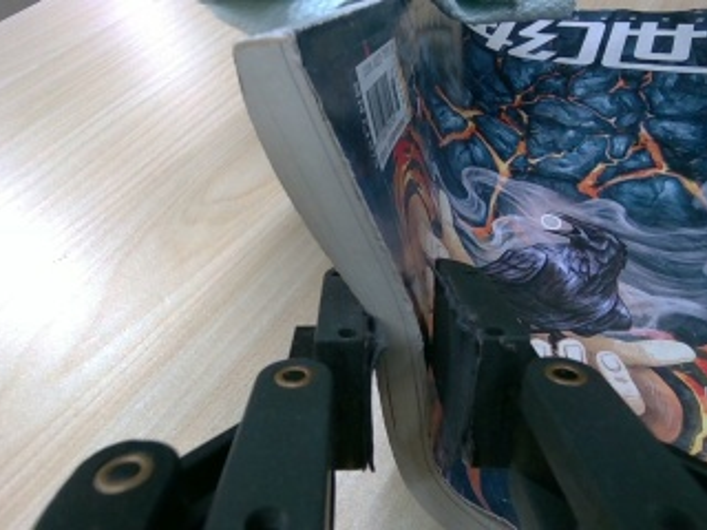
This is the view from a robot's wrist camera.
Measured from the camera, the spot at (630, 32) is 232 millimetres away.
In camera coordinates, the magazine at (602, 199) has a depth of 172 millimetres.
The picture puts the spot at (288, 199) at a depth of 206 millimetres.
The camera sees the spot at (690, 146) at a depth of 183 millimetres.
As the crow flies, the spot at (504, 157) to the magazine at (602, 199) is 40 millimetres.
